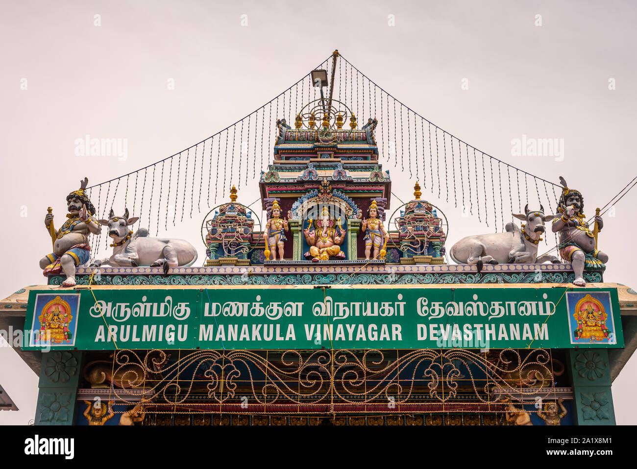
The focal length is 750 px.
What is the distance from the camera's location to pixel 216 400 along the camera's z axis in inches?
717

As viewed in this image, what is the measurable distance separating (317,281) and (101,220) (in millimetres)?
5669

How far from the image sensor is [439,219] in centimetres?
1978

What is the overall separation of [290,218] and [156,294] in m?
4.72

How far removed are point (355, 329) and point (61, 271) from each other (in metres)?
7.20

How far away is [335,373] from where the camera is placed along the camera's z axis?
17781 millimetres

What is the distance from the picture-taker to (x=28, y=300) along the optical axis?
55.4 feet

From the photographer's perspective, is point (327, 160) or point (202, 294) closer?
point (202, 294)

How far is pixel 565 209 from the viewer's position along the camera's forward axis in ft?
59.5

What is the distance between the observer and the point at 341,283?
58.8ft

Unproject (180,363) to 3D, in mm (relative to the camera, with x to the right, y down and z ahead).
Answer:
(-3246, 3033, 17594)

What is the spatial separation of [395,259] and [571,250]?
4.41m

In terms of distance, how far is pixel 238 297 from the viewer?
16781 millimetres

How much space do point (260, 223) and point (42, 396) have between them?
6.94 m

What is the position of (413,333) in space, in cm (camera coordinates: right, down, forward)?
(209, 217, 1641)

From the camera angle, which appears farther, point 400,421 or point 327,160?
point 327,160

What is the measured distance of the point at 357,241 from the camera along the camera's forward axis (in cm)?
1989

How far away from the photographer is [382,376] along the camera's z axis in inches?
719

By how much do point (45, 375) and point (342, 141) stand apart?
1070 cm

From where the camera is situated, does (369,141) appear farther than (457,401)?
Yes

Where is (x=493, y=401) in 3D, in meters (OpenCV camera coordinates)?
(4.07, 3.87, 17.36)
